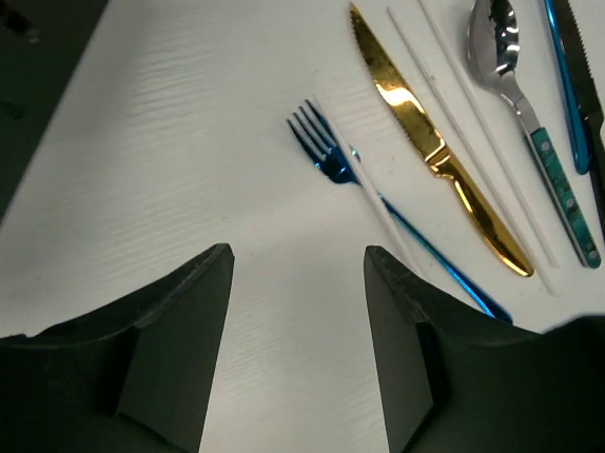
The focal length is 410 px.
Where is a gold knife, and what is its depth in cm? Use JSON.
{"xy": [426, 137], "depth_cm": 26.0}
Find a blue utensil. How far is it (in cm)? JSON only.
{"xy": [578, 139], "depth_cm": 28.9}
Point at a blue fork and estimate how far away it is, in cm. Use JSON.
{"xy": [311, 129], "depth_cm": 24.3}
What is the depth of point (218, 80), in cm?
22.9
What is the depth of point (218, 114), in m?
0.230
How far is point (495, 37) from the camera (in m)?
0.245
